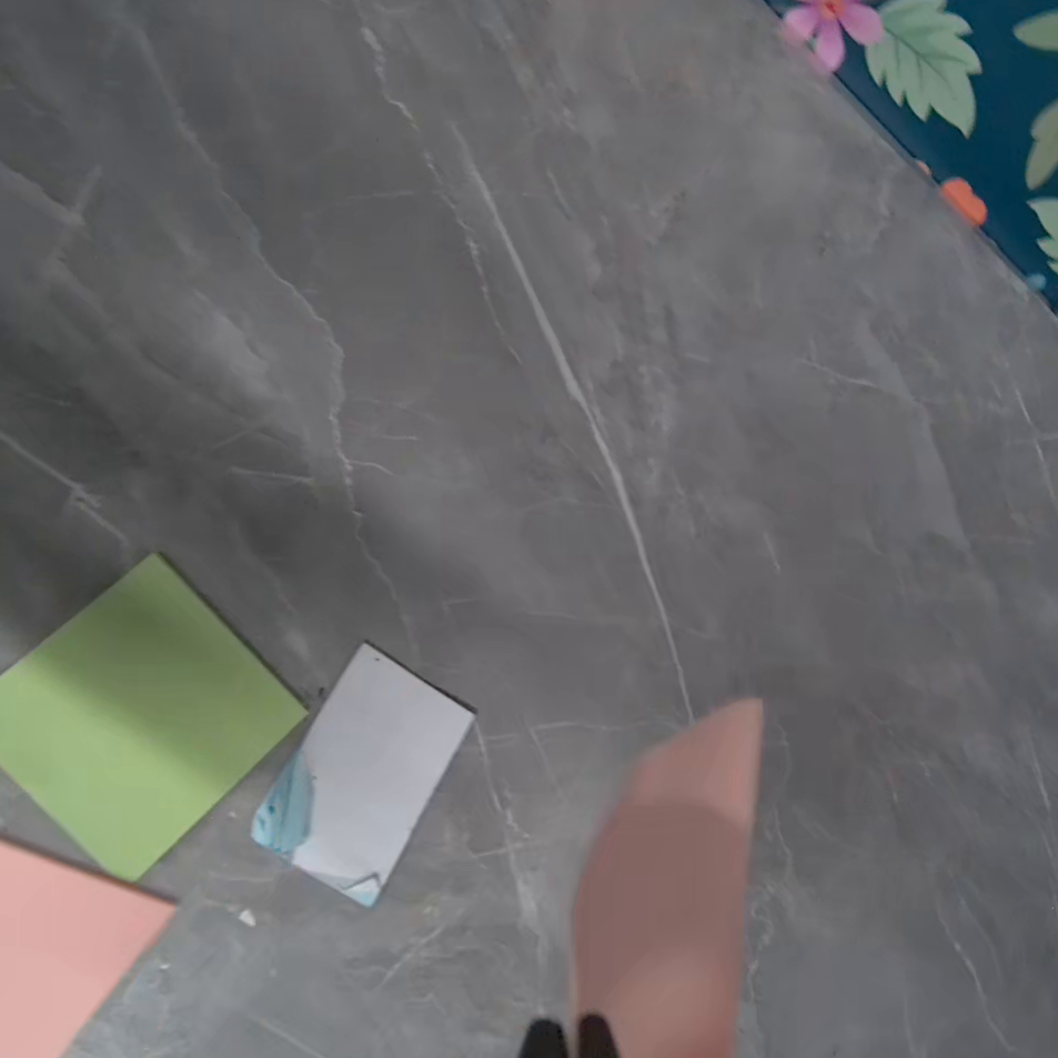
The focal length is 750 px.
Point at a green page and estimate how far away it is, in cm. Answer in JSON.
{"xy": [139, 711], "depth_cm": 25.8}
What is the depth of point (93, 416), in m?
0.26
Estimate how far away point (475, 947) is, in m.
0.29
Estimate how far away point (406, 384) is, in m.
0.30
